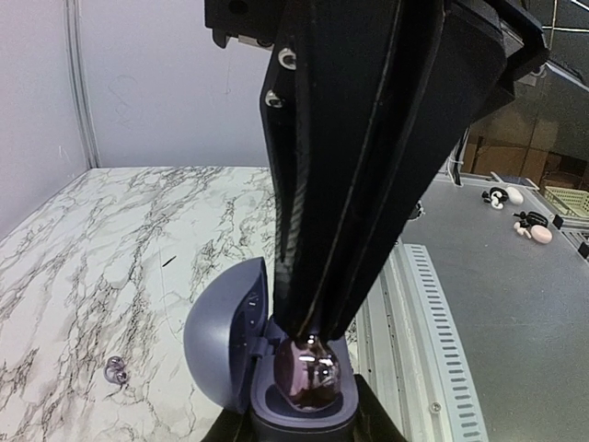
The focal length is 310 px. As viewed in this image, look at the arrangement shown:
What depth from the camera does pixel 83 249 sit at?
439mm

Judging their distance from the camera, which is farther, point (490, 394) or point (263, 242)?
point (263, 242)

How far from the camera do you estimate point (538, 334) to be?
0.312m

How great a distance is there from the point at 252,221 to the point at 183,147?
0.386 metres

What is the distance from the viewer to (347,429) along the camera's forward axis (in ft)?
0.200

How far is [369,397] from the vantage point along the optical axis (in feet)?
0.246

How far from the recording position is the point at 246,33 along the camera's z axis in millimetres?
89

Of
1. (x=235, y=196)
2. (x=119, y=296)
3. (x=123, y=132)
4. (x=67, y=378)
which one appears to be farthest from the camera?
(x=123, y=132)

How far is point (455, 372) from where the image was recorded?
283 millimetres

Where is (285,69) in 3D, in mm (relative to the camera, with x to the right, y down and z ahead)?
(-4, -43, 78)

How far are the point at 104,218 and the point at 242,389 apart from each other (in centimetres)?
58.8

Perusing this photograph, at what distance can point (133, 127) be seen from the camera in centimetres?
73.8

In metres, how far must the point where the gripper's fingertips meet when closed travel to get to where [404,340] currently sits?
0.269

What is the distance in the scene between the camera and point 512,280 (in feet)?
1.321

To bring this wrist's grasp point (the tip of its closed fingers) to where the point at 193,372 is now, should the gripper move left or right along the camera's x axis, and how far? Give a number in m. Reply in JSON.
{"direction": "left", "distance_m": 0.025}

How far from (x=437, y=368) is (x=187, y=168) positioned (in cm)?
66.9

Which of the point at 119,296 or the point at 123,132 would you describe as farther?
the point at 123,132

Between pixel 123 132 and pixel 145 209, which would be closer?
pixel 145 209

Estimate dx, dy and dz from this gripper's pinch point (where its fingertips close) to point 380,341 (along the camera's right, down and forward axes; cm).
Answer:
(8.9, 7.4, 23.0)

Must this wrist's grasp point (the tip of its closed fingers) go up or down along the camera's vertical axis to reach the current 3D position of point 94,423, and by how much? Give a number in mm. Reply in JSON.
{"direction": "down", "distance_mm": 137}

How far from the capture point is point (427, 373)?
0.932 feet

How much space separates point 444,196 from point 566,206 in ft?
1.964

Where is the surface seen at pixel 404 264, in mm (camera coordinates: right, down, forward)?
(153, 55, 436)

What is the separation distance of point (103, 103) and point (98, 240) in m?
0.484

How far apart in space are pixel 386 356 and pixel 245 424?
0.274 meters

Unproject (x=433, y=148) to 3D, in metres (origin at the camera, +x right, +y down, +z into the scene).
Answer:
(0.025, -0.015, 0.054)

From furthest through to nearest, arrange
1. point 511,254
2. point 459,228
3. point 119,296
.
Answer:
point 459,228, point 511,254, point 119,296
